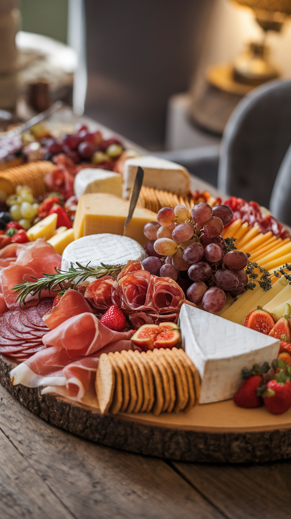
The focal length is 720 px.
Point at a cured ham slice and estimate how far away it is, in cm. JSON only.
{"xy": [70, 356], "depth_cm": 80.1}
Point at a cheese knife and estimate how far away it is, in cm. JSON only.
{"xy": [134, 196], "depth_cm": 96.4}
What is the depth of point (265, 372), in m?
0.762
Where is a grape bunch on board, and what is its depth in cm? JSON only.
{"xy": [196, 254], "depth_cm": 85.4}
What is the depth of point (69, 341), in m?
0.800
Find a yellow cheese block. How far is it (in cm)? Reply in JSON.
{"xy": [110, 217], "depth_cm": 99.5}
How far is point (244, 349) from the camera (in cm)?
75.8
